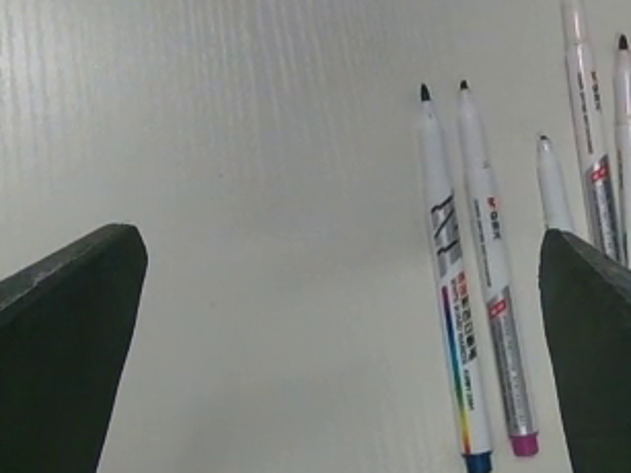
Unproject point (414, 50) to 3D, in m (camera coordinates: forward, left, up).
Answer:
(0.285, -0.036, 0.067)

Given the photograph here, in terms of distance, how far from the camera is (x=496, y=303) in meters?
0.28

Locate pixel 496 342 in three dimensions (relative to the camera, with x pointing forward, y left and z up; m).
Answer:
(0.282, -0.063, -0.036)

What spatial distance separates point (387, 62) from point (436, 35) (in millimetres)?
22

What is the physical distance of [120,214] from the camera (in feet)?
0.88

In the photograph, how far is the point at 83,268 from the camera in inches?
4.96

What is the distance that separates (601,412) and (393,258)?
0.17 metres

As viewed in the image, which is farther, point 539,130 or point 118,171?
point 539,130

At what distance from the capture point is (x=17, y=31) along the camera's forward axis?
264 millimetres

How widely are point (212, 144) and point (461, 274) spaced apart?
0.10 m

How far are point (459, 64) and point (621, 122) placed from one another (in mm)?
66

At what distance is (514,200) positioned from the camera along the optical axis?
28.8cm

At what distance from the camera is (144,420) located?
0.27 metres

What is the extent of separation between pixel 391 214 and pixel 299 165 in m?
0.04

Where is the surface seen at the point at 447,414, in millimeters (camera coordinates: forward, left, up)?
(281, -45, -60)

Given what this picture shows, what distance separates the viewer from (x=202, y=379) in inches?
10.57

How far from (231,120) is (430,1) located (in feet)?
0.28

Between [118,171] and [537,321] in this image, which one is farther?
[537,321]

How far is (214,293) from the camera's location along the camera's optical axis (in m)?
0.27

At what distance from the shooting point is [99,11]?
0.882 feet
